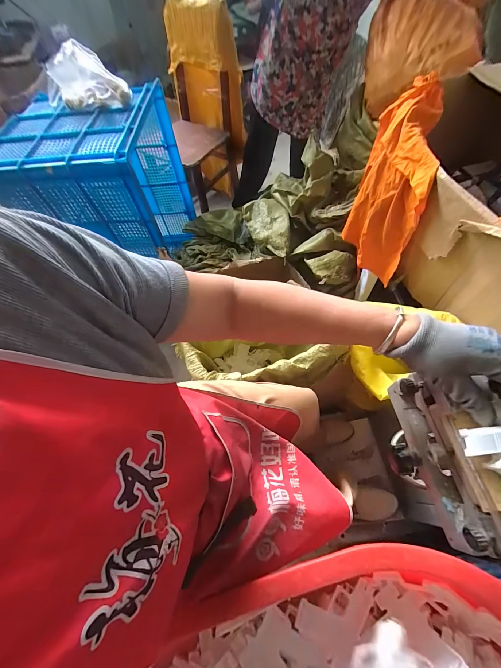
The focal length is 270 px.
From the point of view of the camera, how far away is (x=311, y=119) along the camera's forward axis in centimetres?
119.7

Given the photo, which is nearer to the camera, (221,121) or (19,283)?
(19,283)

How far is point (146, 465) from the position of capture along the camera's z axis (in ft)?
0.776

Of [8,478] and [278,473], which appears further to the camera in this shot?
[278,473]

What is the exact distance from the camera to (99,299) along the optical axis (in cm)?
21.2

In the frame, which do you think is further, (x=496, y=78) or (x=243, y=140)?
(x=243, y=140)

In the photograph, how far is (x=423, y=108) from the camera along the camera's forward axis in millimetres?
692

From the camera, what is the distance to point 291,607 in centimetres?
51.8

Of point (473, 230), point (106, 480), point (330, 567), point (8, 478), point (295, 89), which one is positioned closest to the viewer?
point (8, 478)

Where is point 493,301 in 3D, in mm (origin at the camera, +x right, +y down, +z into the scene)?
(563, -77, 622)

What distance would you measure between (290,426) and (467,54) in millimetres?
1266

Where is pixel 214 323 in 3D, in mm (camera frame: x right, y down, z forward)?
(-43, -12, 323)

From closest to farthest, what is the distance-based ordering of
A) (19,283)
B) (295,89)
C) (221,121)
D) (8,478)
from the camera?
(8,478) < (19,283) < (295,89) < (221,121)

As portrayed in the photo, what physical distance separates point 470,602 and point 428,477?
316 millimetres

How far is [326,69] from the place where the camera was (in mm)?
1082

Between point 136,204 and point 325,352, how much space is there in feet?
2.429

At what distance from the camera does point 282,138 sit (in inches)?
72.63

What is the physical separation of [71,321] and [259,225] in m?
1.172

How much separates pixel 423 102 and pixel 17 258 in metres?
0.946

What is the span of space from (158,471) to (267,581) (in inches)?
13.98

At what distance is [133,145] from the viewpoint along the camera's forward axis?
3.842 feet

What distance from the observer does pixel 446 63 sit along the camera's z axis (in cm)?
82.4

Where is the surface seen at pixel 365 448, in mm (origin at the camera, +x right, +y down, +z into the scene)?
(418, 416, 972)
